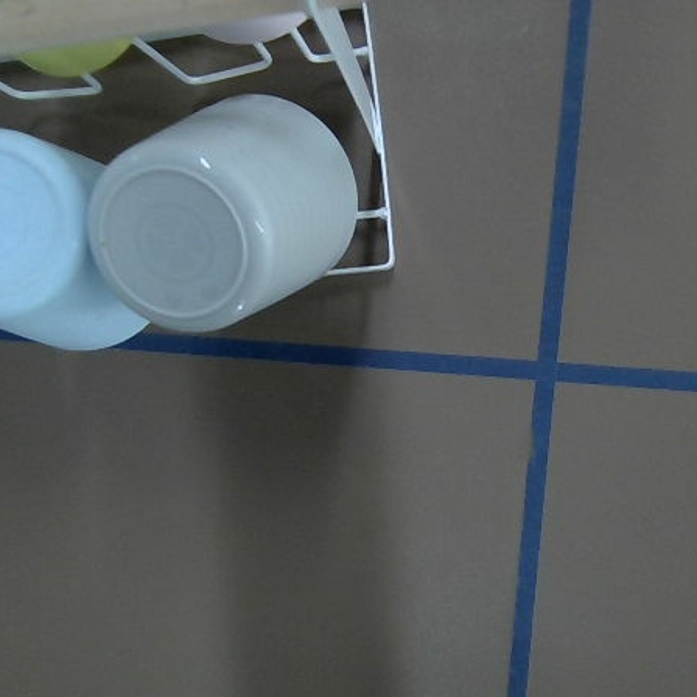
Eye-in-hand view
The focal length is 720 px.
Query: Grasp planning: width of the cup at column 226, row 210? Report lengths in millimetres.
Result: Roughly 60 mm.
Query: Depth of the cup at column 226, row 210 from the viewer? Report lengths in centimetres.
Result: I'd say 20.2 cm.
